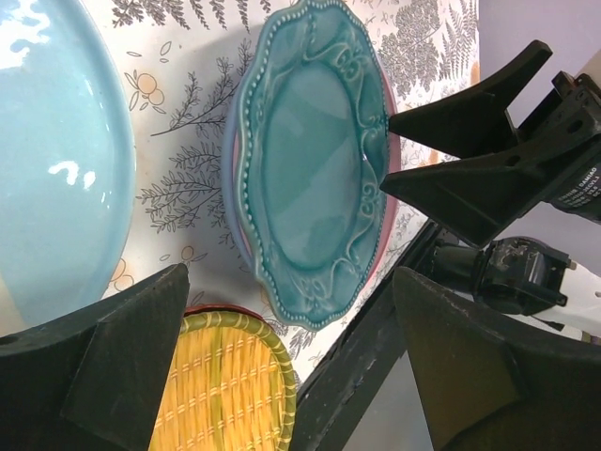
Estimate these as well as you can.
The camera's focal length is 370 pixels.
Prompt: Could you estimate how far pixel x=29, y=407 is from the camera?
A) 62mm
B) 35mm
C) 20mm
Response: A) 62mm

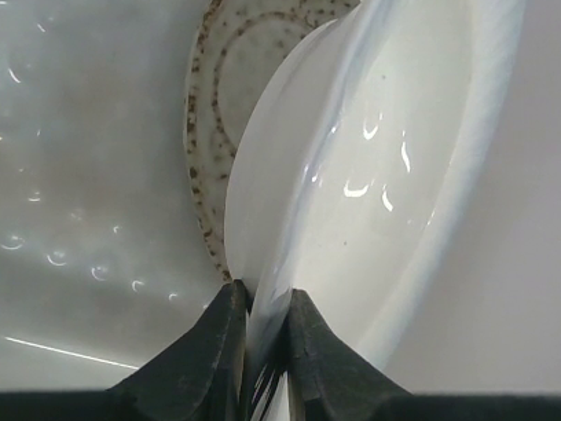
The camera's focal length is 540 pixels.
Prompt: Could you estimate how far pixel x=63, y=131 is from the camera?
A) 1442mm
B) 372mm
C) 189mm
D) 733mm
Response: C) 189mm

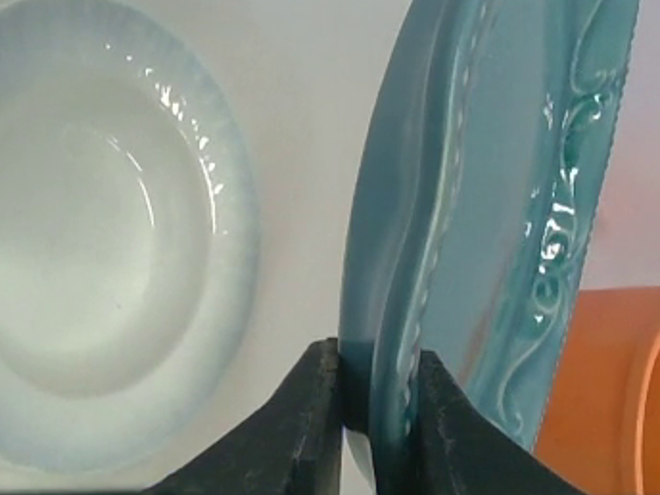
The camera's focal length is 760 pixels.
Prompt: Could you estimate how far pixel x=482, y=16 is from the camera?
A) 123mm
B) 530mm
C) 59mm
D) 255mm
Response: A) 123mm

